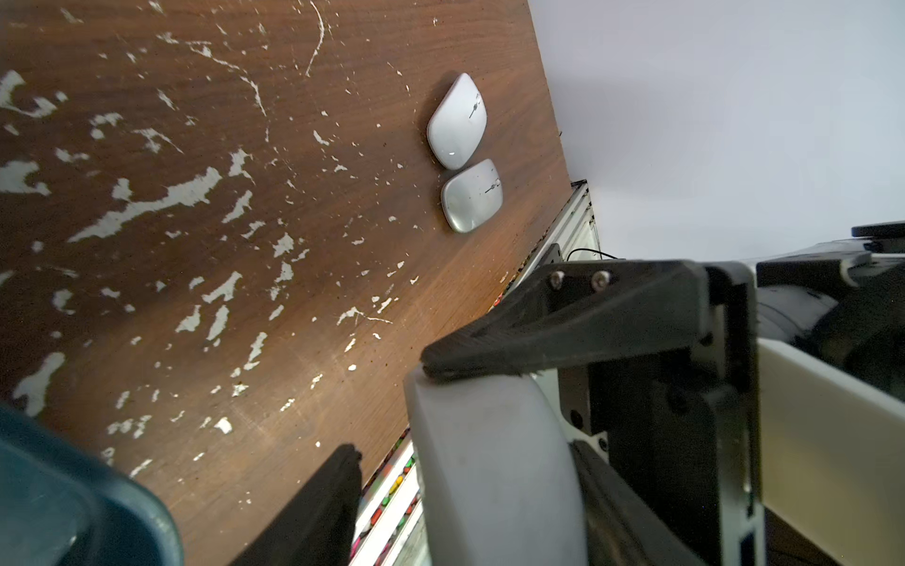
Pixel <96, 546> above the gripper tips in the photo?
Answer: No.
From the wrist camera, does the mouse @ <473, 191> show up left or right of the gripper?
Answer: Right, judging by the image.
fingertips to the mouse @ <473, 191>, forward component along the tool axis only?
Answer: That'd be 0.277 meters.
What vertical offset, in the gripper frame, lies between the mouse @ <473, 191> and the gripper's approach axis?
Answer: Move 0.013 meters up.
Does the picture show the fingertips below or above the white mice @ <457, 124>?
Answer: The fingertips appear below the white mice @ <457, 124> in the picture.
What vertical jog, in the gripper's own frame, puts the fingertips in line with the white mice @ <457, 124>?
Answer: Should be 0.074 meters up.
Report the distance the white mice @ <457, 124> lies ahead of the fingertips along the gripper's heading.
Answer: 0.289 meters or so.
